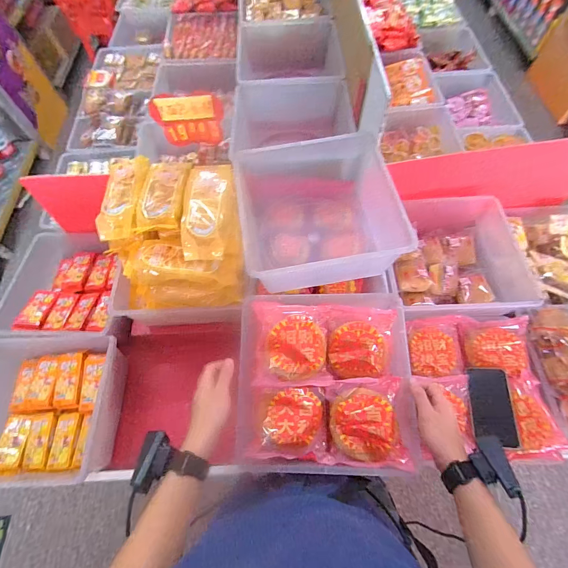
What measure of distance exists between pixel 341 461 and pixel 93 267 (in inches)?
31.69

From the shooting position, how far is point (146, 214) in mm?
610

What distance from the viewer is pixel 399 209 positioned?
0.58m

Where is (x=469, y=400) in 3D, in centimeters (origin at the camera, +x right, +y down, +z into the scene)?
(36.6, 22.9, 62.3)

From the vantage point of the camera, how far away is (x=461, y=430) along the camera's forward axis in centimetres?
59.6

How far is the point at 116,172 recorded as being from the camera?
690 millimetres

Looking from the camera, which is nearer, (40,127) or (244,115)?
(244,115)

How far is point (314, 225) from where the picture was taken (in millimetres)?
750

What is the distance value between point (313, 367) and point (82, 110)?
1187 mm

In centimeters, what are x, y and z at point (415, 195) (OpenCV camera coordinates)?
(38.9, -26.2, 93.4)

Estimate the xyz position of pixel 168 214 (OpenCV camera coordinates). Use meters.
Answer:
(-0.222, -0.133, 0.609)

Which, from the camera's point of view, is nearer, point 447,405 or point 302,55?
point 447,405

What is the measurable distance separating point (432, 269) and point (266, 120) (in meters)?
0.62

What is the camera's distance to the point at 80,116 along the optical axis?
1.09m

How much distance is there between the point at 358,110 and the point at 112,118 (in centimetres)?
81.1

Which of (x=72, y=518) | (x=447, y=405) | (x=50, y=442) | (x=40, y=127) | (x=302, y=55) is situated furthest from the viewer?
(x=40, y=127)

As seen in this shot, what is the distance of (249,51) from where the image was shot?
100.4 centimetres

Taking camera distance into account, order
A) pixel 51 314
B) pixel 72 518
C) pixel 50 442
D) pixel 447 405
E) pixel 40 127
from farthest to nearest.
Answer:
1. pixel 40 127
2. pixel 72 518
3. pixel 51 314
4. pixel 50 442
5. pixel 447 405

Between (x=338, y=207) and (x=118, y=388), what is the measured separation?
2.310 feet

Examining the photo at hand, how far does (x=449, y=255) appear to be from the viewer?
80.2 cm

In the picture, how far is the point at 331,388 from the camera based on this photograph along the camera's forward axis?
1.842 ft

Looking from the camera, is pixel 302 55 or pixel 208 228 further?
pixel 302 55

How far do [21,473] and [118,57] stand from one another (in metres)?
1.46
